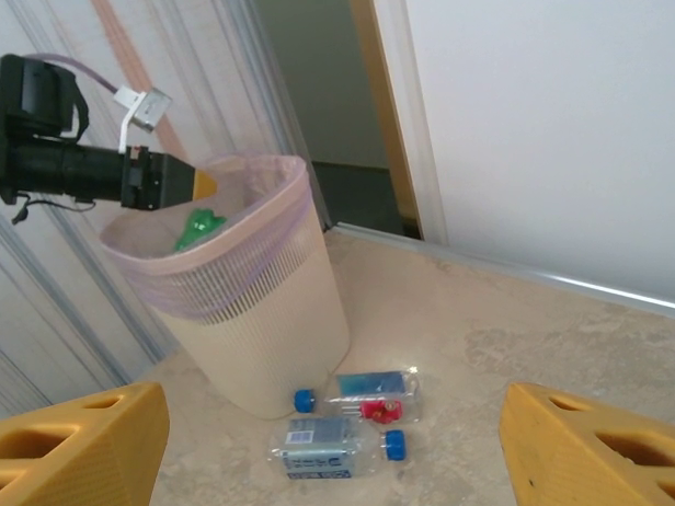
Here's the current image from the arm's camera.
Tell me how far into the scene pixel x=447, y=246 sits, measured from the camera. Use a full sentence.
In this image, the depth of pixel x=447, y=246 is roughly 36.6 in.
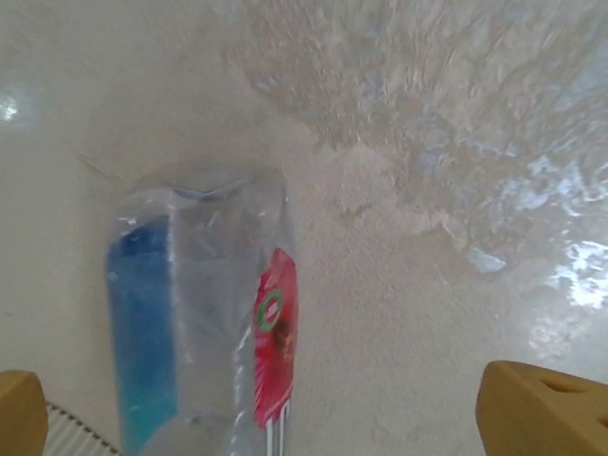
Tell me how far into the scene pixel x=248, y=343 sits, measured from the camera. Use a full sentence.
In this image, the depth of pixel x=248, y=343 is roughly 5.9 in.
